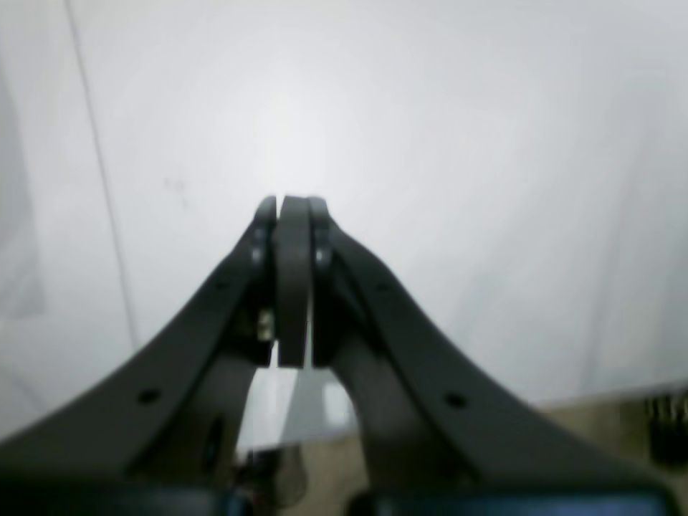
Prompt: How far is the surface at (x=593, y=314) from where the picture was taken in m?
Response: 0.181 m

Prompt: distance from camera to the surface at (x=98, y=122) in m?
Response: 0.173 m

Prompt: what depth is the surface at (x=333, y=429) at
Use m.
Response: 0.175 m

